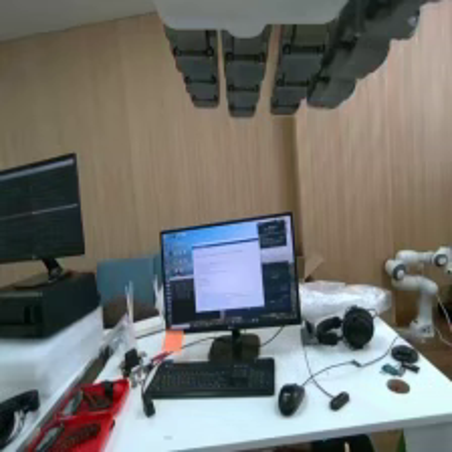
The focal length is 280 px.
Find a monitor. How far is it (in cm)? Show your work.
Pixel: (237, 275)
Endpoints: (164, 295), (296, 282)
Apparent size = √((296 - 164)² + (295 - 282)²) = 133 px
Actual size ≈ 53.6 cm
Distance = focal length × actual size / apparent size = 280 × 53.6 / 133 = 112.8 cm
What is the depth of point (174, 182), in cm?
281.4
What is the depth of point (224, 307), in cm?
109.9
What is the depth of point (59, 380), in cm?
106.1
